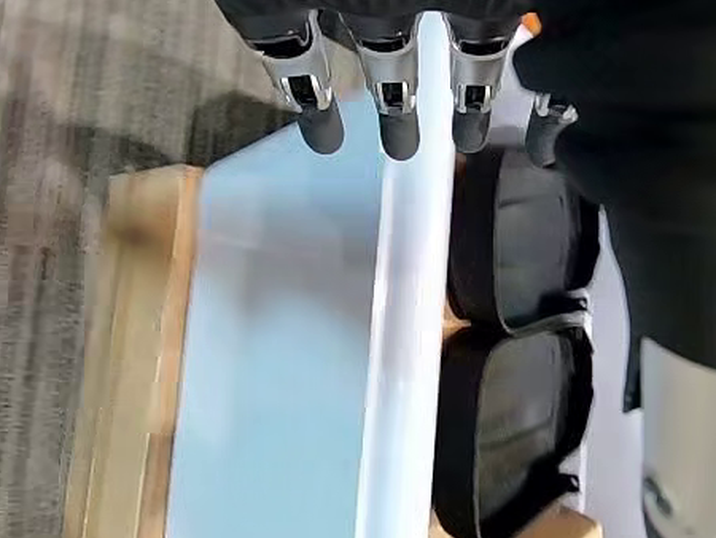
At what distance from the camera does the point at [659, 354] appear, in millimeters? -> 61 mm.
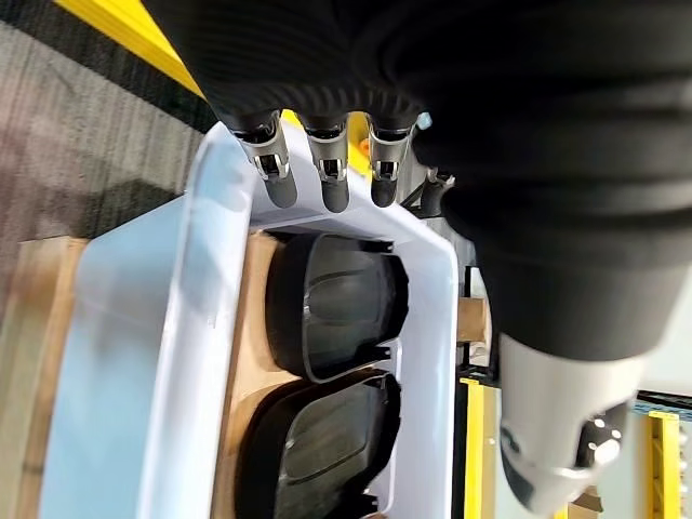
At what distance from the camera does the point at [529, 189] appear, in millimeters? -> 52 mm.
